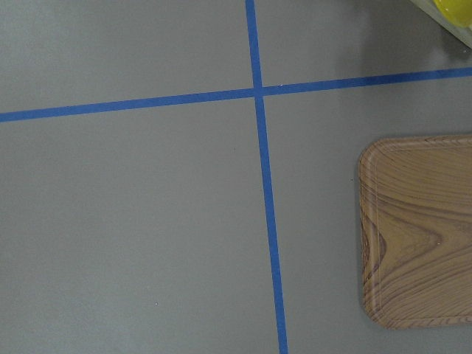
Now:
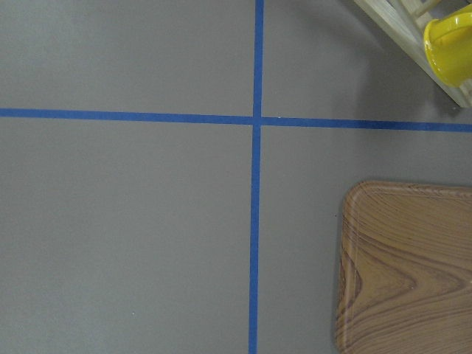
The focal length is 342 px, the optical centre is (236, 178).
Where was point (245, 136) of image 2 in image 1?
[249, 110]
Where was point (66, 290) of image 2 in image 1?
[88, 289]
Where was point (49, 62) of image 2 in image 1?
[33, 58]
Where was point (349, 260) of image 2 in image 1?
[371, 224]
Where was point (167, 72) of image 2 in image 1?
[158, 52]
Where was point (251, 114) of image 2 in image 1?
[251, 86]
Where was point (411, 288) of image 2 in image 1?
[438, 244]
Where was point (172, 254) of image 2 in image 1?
[188, 240]
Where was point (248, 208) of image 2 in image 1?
[260, 184]
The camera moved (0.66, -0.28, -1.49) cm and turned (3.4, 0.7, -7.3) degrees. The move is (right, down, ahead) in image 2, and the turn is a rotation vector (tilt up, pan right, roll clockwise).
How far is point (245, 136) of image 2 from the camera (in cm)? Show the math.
In image 1: (249, 110)
Lens distortion: small
With the camera's turn undone = (249, 110) rotated by (-3.4, -0.7, 7.3) degrees = (252, 133)
Parallax in x = 252 - 245 = 7 px, too small to triangulate
Depth ~ 40.9 cm
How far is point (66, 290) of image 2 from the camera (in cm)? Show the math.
In image 1: (88, 289)
Lens distortion: small
With the camera's turn undone = (88, 289) rotated by (-3.4, -0.7, 7.3) degrees = (65, 292)
Parallax in y = 292 - 290 = 2 px, too small to triangulate
Depth ~ 40.5 cm
